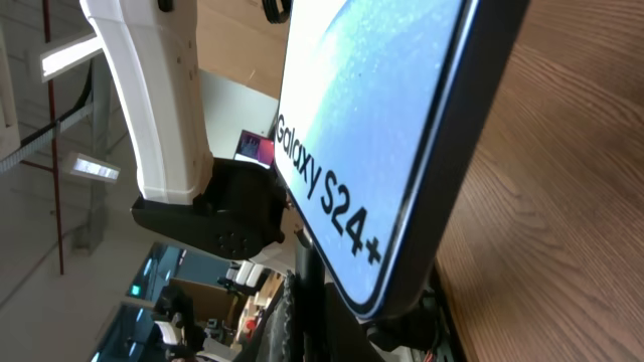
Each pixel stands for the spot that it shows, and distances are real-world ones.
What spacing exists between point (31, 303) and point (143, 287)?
1.03 metres

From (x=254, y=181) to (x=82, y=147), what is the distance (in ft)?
13.55

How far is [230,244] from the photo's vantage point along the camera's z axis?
0.33m

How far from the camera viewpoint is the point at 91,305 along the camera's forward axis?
363.5cm

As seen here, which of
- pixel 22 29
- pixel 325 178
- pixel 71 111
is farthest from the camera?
pixel 71 111

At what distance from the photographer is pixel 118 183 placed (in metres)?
4.29

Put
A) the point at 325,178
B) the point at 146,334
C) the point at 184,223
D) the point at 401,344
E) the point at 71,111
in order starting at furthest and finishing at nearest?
the point at 146,334, the point at 71,111, the point at 401,344, the point at 184,223, the point at 325,178

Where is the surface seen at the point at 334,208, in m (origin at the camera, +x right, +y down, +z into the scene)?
(0.003, 0.006, 0.064)

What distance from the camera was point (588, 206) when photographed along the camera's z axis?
37.5 cm

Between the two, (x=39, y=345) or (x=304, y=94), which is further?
(x=39, y=345)

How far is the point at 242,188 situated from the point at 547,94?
1.547ft

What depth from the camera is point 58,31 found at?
298.8 centimetres

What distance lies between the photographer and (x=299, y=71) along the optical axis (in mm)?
90

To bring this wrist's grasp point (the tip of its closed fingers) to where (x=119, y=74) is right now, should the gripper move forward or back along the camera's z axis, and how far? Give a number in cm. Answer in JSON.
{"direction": "forward", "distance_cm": 14.1}

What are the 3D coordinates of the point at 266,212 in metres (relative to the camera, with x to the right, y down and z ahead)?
(-0.053, 0.033, 0.329)

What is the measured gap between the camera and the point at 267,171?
1.199 ft

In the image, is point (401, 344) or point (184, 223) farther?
point (401, 344)

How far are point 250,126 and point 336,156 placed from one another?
3632 millimetres

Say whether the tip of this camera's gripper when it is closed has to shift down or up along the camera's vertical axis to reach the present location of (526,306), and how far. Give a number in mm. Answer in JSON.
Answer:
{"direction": "down", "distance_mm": 122}

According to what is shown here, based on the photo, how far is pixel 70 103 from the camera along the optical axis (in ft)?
10.92

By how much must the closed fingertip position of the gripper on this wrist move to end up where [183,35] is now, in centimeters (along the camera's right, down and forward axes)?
(-9.5, -13.6, 13.2)

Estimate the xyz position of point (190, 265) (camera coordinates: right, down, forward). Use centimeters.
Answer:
(-166.0, 111.4, 420.4)

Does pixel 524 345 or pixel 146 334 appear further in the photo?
pixel 146 334

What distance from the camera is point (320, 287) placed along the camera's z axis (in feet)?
0.28

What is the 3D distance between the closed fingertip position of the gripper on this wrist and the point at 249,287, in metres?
2.09

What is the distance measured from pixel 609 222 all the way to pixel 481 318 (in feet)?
0.67

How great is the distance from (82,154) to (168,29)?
3.86 m
